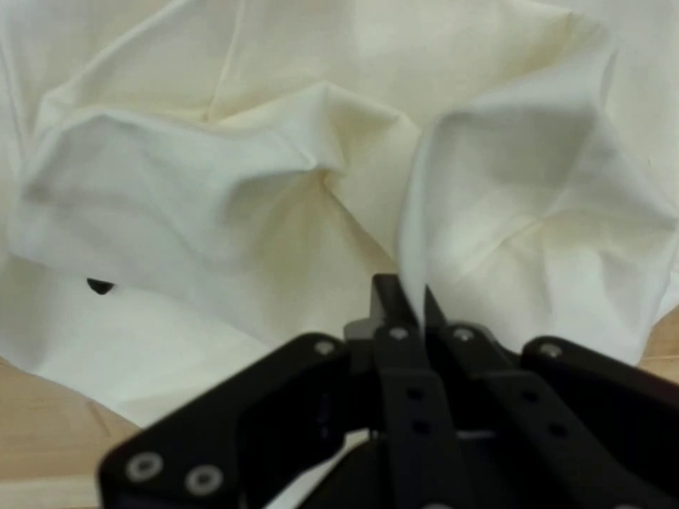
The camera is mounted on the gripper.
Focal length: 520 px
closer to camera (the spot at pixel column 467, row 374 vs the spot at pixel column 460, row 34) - the spot at pixel column 467, row 374
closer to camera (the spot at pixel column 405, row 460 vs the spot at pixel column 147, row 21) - the spot at pixel column 405, row 460
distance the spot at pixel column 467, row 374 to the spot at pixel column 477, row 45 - 13.6 cm
